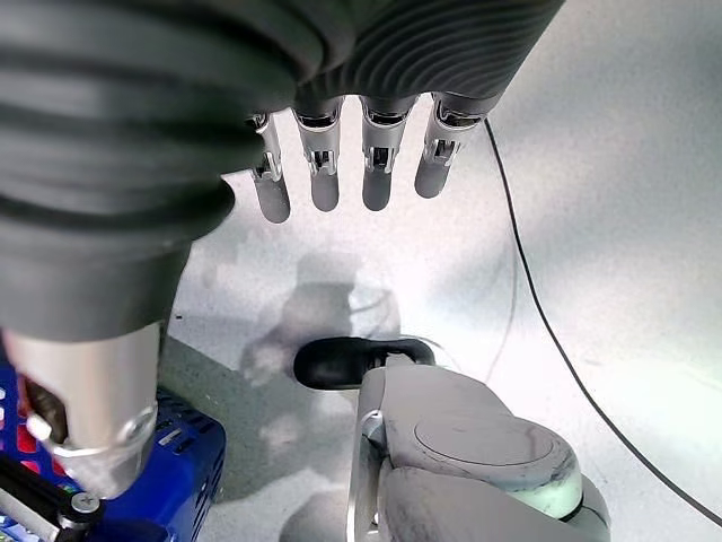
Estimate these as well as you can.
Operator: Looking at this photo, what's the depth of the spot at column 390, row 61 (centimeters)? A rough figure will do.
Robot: Approximately 7 cm
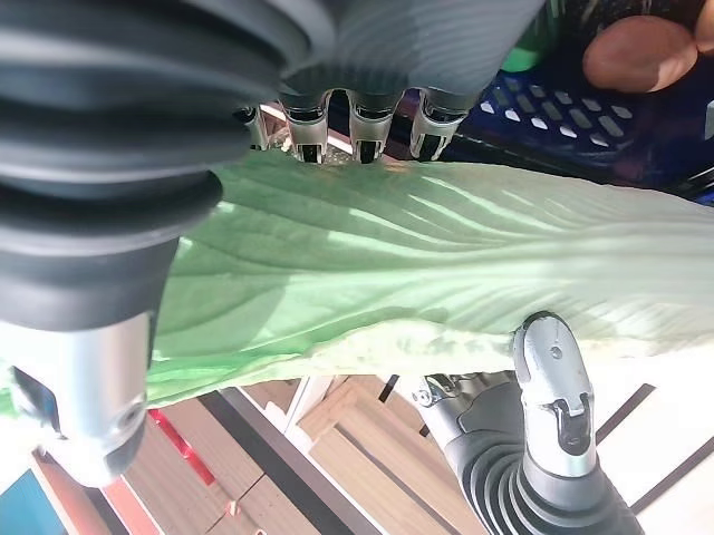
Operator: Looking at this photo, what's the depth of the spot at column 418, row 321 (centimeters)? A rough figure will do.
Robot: Approximately 11 cm
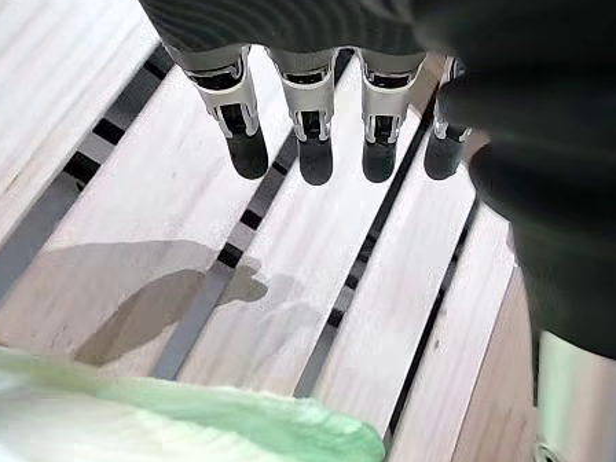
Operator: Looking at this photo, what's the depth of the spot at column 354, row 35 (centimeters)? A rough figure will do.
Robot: Approximately 8 cm
